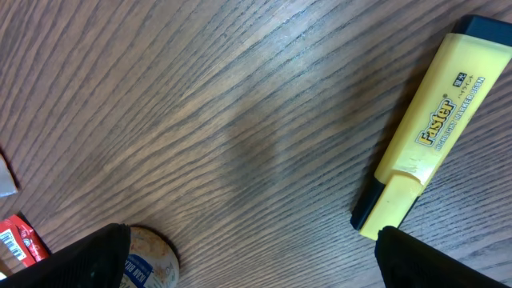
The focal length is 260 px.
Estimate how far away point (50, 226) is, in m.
0.248
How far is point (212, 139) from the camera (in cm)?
16.8
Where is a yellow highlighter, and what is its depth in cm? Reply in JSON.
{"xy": [474, 54], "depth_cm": 10.5}
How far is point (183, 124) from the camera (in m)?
0.170
